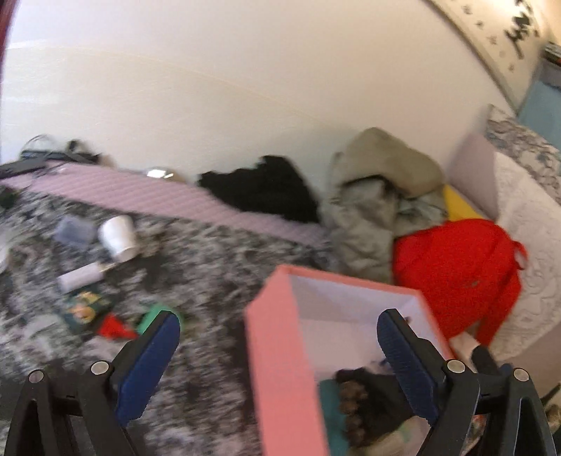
Q: Distance between the surface at <138, 374> and the surface at <407, 378> please
I need it in cm. Roughly is fine. Write numbers in words.
A: ten centimetres
Q: From the camera's point of view, how much farther is the surface at <110, 309> than the surface at <138, 374>? I need it in cm. Roughly is fine. Write numbers in words.
A: seventeen centimetres
Q: Is the surface at <154, 380> less than 5 centimetres away from where the picture was taken? Answer yes or no.
A: no
Q: The surface at <154, 380> and the surface at <110, 309>: distance? I need it in cm. Roughly is fine. Write numbers in words.
A: twenty-four centimetres
Q: From where this photo was taken, how far away is the surface at <110, 313>? I need it in cm. Roughly is fine. Write numbers in words.
A: twenty-three centimetres
Q: Depth of the surface at <407, 378> from the viewer? I need it in cm. Roughly is fine. Write numbers in words.
A: six centimetres
Q: Nearer to camera: the surface at <161, 364>, or the surface at <115, 371>?
A: the surface at <115, 371>
Q: Estimate the real-world distance between the surface at <110, 313> and the surface at <161, 364>. I need it in cm. Roughly is fine. Write numbers in words.
A: twenty-three centimetres
